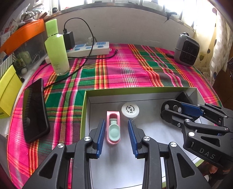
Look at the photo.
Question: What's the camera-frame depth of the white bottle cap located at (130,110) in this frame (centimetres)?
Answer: about 12.8cm

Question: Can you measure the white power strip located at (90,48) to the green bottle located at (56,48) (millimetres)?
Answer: about 130mm

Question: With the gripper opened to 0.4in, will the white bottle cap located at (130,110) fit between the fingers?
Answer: no

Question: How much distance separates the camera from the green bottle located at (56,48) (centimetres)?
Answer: about 14.9cm

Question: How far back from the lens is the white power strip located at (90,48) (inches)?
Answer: about 10.1in

